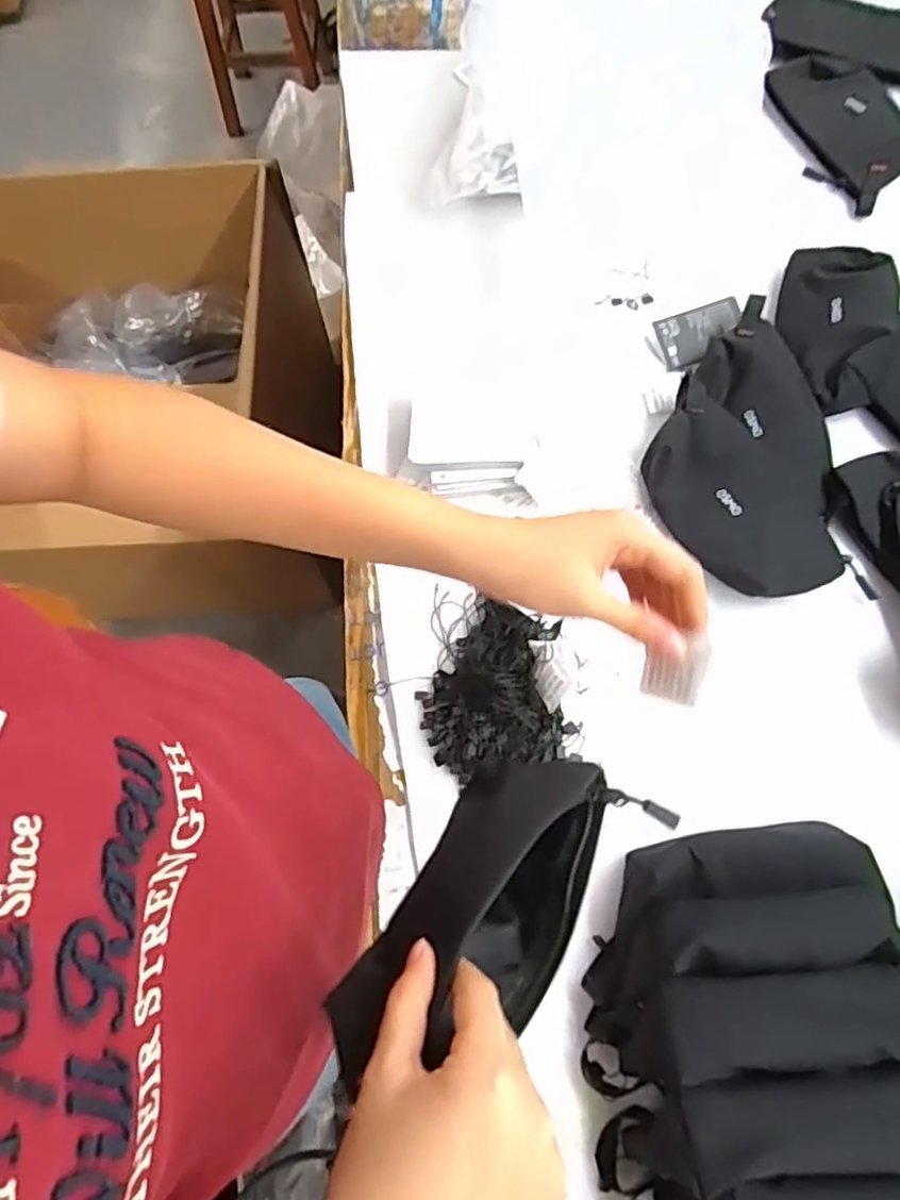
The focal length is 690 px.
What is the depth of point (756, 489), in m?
0.560
